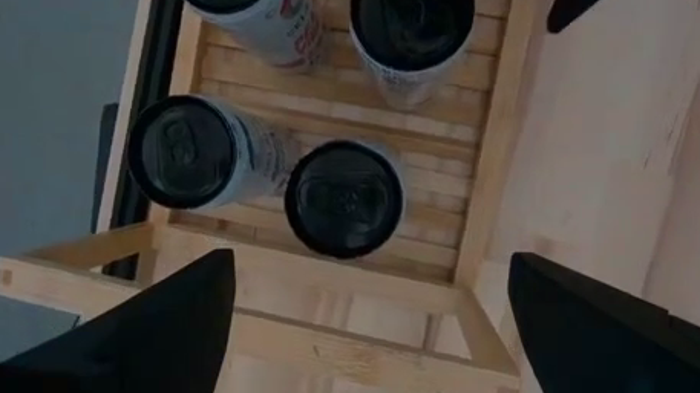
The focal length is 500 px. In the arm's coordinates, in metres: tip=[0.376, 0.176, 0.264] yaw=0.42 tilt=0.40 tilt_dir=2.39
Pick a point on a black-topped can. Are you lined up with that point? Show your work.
Black-topped can: pixel (345, 187)
Going straight down, the gripper lands at: (414, 225)
Gap right in the picture ≈ -0.027 m
Gap up in the picture ≈ 0.024 m
Picture right, in the arm's axes = (cos(yaw), sin(yaw)) = (cos(0.42), sin(0.42)) = (0.913, 0.408)
Picture up, in the arm's axes = (-sin(yaw), cos(yaw)) = (-0.408, 0.913)
Move = gap right * picture right + gap up * picture up = -0.027 * (0.913, 0.408) + 0.024 * (-0.408, 0.913) = (-0.034, 0.011) m
New position = tip + move = (0.376, 0.176) + (-0.034, 0.011) = (0.342, 0.187) m
Distance to move = sqrt((-0.034)^2 + 0.011^2) = 0.036 m
Lined up (within 0.02 m)? 0.036 >= 0.02, so no
